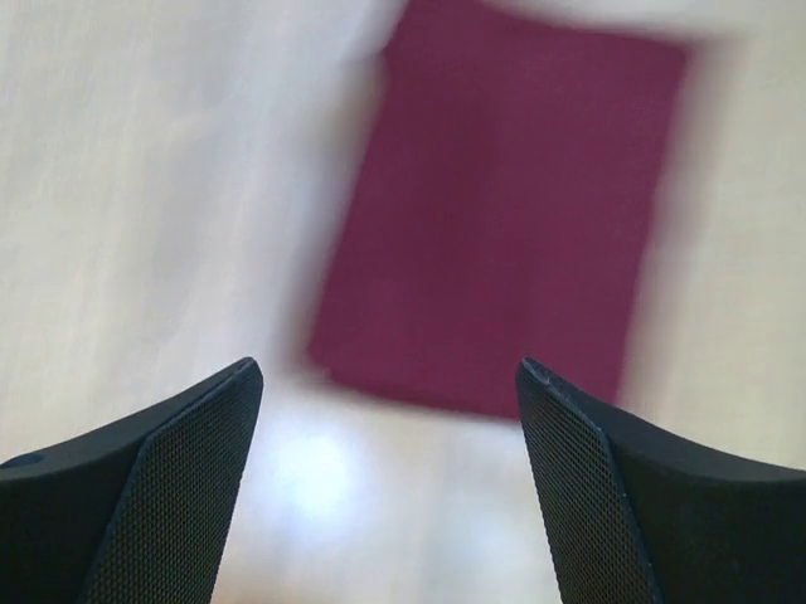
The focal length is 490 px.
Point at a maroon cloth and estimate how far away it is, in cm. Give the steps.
Pixel: (491, 248)
Opposite edges: (357, 182), (643, 245)
Size in the image = sqrt((643 - 357)^2 + (245 - 182)^2) = 293 px
Physical size: about 19.2 cm
Depth = focal length * physical size / size in the image = 490 * 19.2 / 293 = 32.1 cm
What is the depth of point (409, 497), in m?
0.306
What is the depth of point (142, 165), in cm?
29.7
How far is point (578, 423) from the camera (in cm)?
9.7
